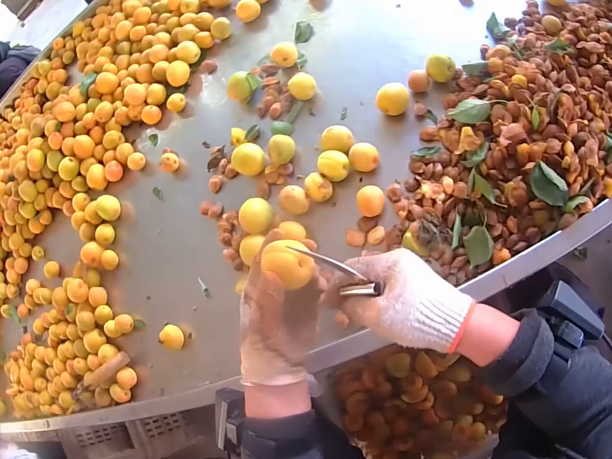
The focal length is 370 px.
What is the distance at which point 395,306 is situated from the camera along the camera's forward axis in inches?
11.20

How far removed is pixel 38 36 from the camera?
1796 millimetres

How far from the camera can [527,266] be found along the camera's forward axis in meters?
0.359

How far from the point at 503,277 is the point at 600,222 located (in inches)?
6.12

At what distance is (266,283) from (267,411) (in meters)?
0.138

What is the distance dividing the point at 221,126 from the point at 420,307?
46.2cm

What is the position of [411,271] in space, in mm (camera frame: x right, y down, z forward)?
(87, 36, 298)

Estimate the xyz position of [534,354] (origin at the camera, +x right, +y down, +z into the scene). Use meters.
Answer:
(0.195, 0.110, 0.262)

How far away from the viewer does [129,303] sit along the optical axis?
59.3 cm

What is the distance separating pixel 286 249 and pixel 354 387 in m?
0.412

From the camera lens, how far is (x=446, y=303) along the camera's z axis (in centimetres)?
28.2

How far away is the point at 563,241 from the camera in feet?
1.159

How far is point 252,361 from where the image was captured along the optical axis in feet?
1.064

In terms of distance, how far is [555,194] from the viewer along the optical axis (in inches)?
13.83

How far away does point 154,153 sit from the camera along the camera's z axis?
2.091 feet

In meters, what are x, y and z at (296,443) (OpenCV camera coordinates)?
(-0.009, 0.218, 0.332)
